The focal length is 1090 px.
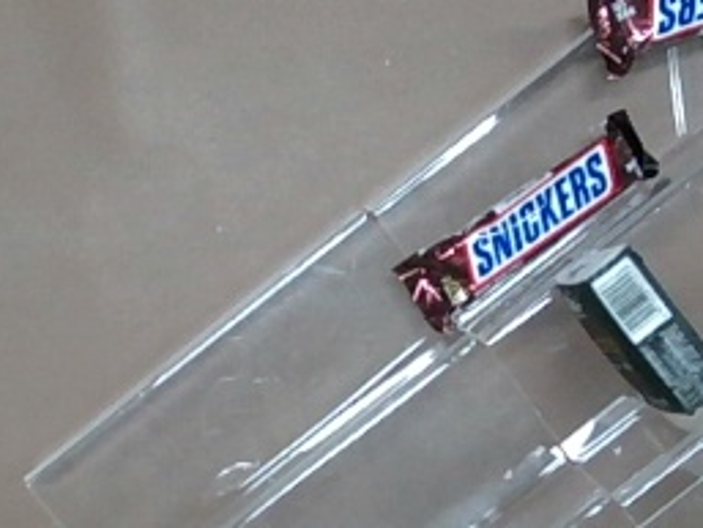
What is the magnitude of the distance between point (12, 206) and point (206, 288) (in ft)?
0.367

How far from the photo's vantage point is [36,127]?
1.934 ft

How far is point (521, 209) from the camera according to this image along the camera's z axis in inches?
19.92

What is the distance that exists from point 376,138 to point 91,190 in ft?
0.508

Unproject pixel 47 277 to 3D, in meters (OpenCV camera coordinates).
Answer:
(-0.163, 0.008, 0.587)

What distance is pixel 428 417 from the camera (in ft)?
1.922

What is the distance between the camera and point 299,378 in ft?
1.913

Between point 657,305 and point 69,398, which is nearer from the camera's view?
point 657,305

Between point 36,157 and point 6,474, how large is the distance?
0.172 m

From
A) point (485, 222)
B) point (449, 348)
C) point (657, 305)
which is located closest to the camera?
point (657, 305)

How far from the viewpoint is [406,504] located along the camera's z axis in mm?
586

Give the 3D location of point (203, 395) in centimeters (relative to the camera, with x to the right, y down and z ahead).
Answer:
(-8.0, 7.1, 58.2)

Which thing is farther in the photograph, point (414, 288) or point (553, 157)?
point (553, 157)

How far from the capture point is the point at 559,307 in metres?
0.587

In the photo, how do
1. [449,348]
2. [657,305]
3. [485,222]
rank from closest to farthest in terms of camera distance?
[657,305] → [485,222] → [449,348]

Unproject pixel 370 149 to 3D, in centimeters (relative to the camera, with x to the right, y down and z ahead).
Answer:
(1.0, -6.1, 59.2)

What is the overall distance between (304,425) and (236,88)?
18.4 cm

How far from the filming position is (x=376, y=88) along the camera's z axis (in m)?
0.594

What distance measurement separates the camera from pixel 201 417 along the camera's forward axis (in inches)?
22.90

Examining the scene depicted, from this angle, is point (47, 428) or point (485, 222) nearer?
point (485, 222)

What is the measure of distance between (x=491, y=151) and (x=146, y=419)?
0.769 feet

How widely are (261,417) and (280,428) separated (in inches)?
0.47

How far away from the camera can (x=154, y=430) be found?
0.581 meters
